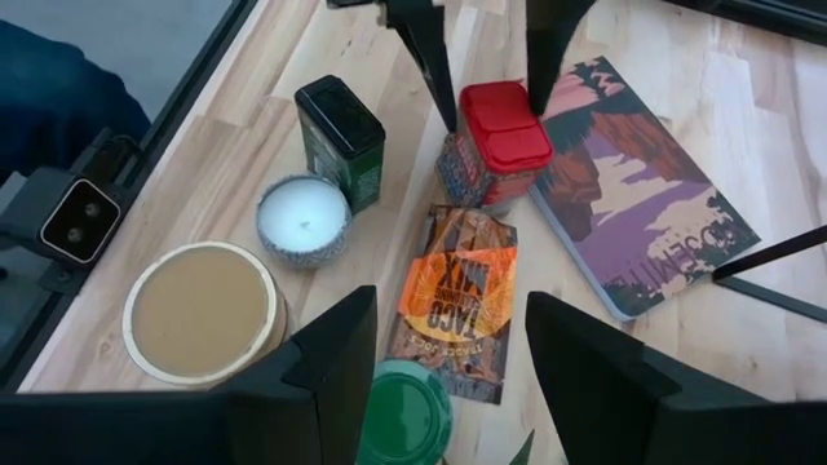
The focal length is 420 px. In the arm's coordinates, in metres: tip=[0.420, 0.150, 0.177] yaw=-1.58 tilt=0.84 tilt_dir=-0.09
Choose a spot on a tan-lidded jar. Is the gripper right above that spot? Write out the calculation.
Tan-lidded jar: at (200, 317)
Where the gripper would land: (424, 360)
Error right in the image ≈ -0.091 m
Error up in the image ≈ 0.014 m
Image right, in the arm's axes = (cos(yaw), sin(yaw)) = (cos(-1.58), sin(-1.58)) = (-0.009, -1.000)
Image up, in the arm's axes = (-sin(yaw), cos(yaw)) = (1.000, -0.009)
Move = error right * image right + error up * image up = -0.091 * (-0.009, -1.000) + 0.014 * (1.000, -0.009) = (0.015, 0.091) m
Target = tip + move = (0.420, 0.150) + (0.015, 0.091) = (0.435, 0.241) m
Distance to move = sqrt(0.015^2 + 0.091^2) = 0.092 m
Lined up (within 0.02 m)? 0.092 >= 0.02, so no
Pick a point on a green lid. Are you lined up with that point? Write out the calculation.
Green lid: at (403, 416)
Where the gripper would land: (424, 360)
Error right in the image ≈ -0.009 m
Error up in the image ≈ -0.022 m
Image right, in the arm's axes = (cos(yaw), sin(yaw)) = (cos(-1.58), sin(-1.58)) = (-0.009, -1.000)
Image up, in the arm's axes = (-sin(yaw), cos(yaw)) = (1.000, -0.009)
Move = error right * image right + error up * image up = -0.009 * (-0.009, -1.000) + (-0.022) * (1.000, -0.009) = (-0.022, 0.009) m
Target = tip + move = (0.420, 0.150) + (-0.022, 0.009) = (0.398, 0.159) m
Distance to move = sqrt((-0.022)^2 + 0.009^2) = 0.024 m
Lined up (within 0.02 m)? 0.024 >= 0.02, so no
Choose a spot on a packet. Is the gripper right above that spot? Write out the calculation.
Packet: at (460, 297)
Where the gripper would land: (424, 360)
Error right in the image ≈ 0.035 m
Error up in the image ≈ 0.060 m
Image right, in the arm's axes = (cos(yaw), sin(yaw)) = (cos(-1.58), sin(-1.58)) = (-0.009, -1.000)
Image up, in the arm's axes = (-sin(yaw), cos(yaw)) = (1.000, -0.009)
Move = error right * image right + error up * image up = 0.035 * (-0.009, -1.000) + 0.060 * (1.000, -0.009) = (0.060, -0.036) m
Target = tip + move = (0.420, 0.150) + (0.060, -0.036) = (0.480, 0.114) m
Distance to move = sqrt(0.060^2 + (-0.036)^2) = 0.070 m
Lined up (within 0.02 m)? 0.070 >= 0.02, so no
